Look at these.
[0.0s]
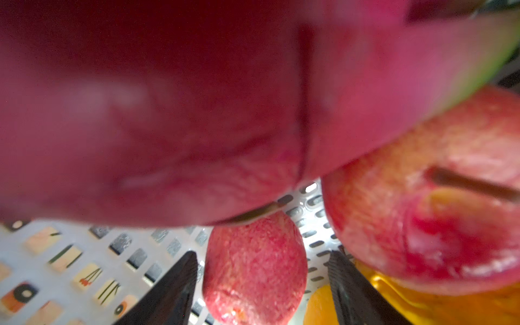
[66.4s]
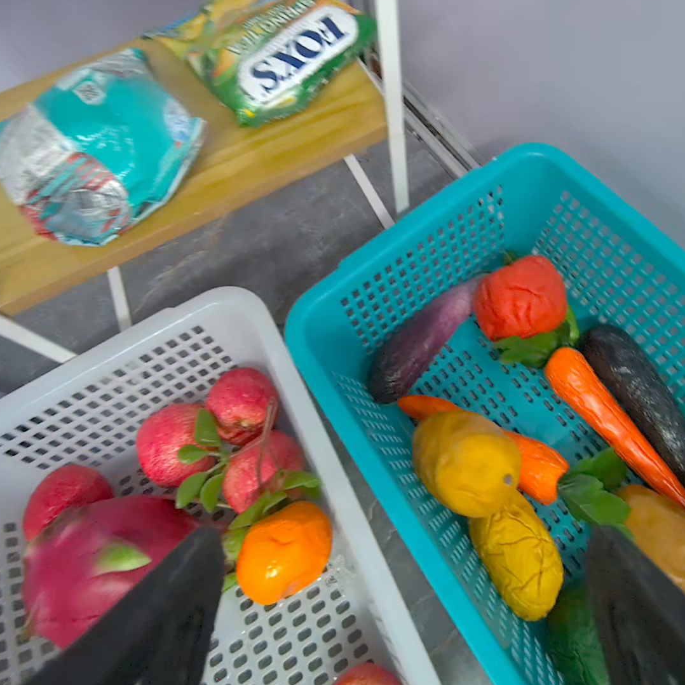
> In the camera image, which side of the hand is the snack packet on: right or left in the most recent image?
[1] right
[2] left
[2]
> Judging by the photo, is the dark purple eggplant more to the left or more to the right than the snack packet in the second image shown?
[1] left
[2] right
[2]
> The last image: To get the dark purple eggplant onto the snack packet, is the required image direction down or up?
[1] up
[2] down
[1]
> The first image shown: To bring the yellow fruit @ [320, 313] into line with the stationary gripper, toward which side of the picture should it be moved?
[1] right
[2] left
[2]
